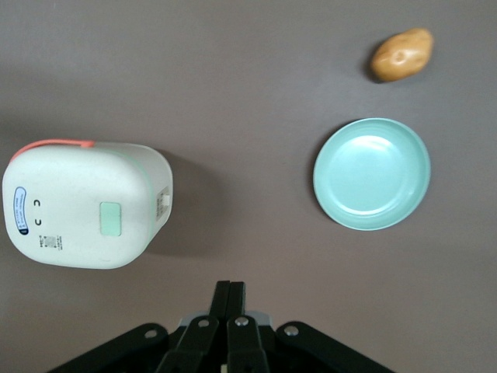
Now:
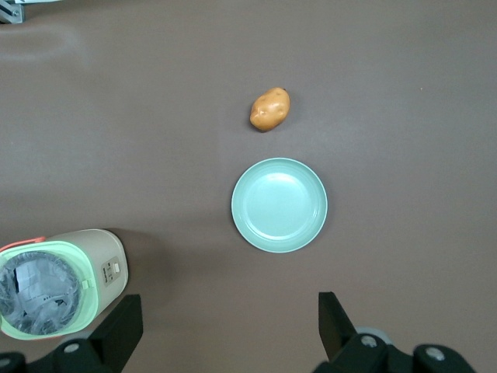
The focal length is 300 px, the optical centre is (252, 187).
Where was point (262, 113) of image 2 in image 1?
[396, 57]
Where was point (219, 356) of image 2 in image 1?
hidden
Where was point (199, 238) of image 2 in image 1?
[263, 188]
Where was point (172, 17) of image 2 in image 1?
out of view
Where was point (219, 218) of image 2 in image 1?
[293, 172]
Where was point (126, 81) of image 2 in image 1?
out of view
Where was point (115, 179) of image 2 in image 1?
[180, 91]
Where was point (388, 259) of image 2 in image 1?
[463, 265]
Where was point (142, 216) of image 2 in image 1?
[202, 145]
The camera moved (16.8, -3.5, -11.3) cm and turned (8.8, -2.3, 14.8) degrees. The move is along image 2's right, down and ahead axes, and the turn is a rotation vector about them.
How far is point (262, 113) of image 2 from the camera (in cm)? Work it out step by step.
In image 1: (396, 57)
Lens distortion: small
Corrected for the turn = (396, 57) rotated by (-8.8, 2.3, -14.8) degrees = (371, 75)
Shift in x = 371 - 262 = 109 px
Pixels from centre = 371 - 252 = 119 px
Depth = (focal length * move right - pixels from centre * move ahead) / shift = (300 * 16.8 - 119 * (-11.3)) / 109 = (5040 - (-1344.7)) / 109 = 6384.7 / 109 = 58.6 cm
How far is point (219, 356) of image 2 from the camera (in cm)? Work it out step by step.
In image 1: hidden, so can't triangulate
Depth ≈ 66.7 cm
